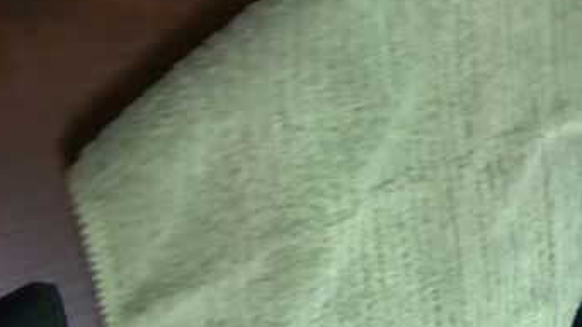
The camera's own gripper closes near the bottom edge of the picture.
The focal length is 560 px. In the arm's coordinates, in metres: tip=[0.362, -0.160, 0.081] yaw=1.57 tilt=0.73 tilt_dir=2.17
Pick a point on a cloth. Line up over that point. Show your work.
Cloth: at (353, 193)
Where the gripper would land: (134, 211)
Offset right in the image ~ 0.084 m
Offset up in the image ~ -0.003 m
Image right, in the arm's axes = (cos(yaw), sin(yaw)) = (cos(1.57), sin(1.57)) = (0.001, 1.000)
Image up, in the arm's axes = (-sin(yaw), cos(yaw)) = (-1.000, 0.001)
Move = offset right * image right + offset up * image up = 0.084 * (0.001, 1.000) + (-0.003) * (-1.000, 0.001) = (0.003, 0.084) m
New position = tip + move = (0.362, -0.160) + (0.003, 0.084) = (0.365, -0.076) m
Length of the move = sqrt(0.003**2 + 0.084**2) = 0.084 m
Lined up before moving (within 0.02 m)? 0.084 >= 0.02, so no
